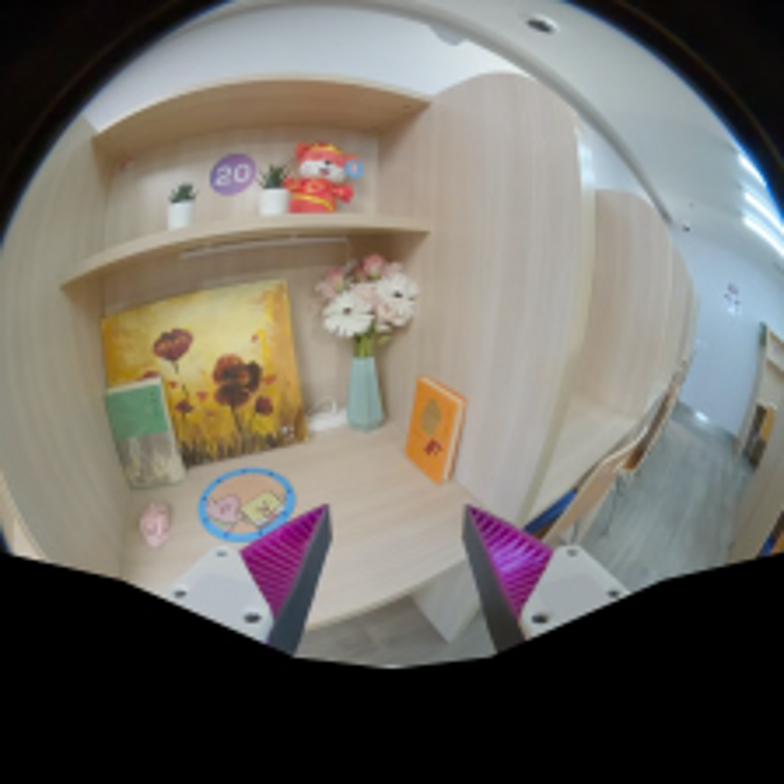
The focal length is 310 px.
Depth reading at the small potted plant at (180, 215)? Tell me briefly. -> The depth is 35.7cm.
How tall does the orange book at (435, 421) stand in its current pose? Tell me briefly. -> Its top is 19.0cm up.
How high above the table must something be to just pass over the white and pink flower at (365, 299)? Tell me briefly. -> Its top is 41.4cm up.
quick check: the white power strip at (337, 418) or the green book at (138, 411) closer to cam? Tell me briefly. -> The green book.
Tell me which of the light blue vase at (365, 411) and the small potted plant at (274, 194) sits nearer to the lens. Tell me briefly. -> The small potted plant is in front.
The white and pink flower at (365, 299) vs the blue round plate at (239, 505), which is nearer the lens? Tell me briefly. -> That's the blue round plate.
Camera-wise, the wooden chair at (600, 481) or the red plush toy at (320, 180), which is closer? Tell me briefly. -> The red plush toy is in front.
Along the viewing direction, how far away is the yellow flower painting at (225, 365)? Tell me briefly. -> About 61.6cm.
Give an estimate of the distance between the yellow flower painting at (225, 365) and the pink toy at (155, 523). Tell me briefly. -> I'd say 38.3cm.
